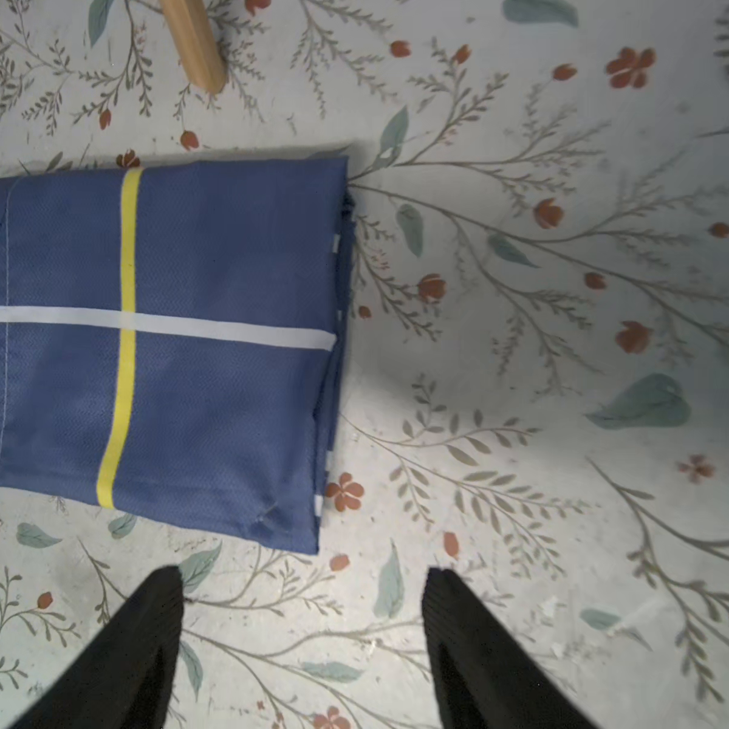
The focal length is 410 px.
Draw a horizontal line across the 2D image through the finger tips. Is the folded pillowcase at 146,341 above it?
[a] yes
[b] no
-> [a] yes
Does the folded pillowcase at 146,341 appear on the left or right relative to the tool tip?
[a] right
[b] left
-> [b] left
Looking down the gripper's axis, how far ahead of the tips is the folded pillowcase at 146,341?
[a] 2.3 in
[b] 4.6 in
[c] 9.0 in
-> [b] 4.6 in
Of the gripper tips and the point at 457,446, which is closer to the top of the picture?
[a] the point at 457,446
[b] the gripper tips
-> [a] the point at 457,446
